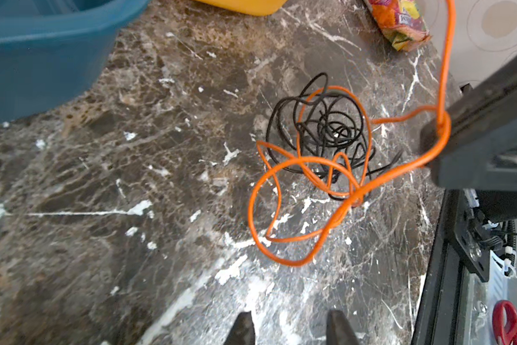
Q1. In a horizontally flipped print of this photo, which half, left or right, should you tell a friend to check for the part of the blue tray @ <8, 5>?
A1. Right

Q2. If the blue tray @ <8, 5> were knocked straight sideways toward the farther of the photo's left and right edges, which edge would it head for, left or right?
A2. Right

